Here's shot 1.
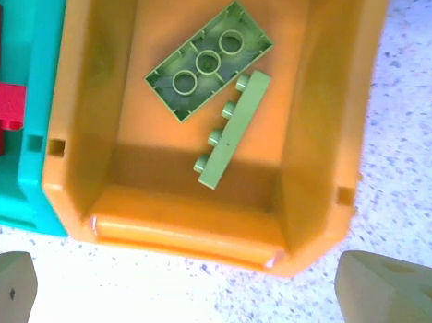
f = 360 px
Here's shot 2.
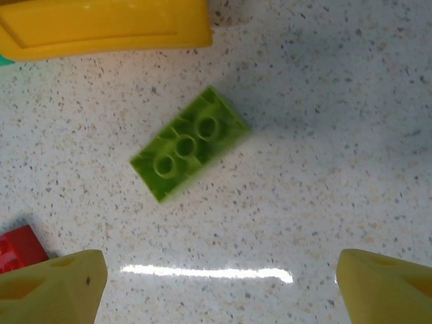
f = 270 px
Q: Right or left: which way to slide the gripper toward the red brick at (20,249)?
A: Left.
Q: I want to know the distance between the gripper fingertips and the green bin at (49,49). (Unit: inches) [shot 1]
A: 3.8 inches.
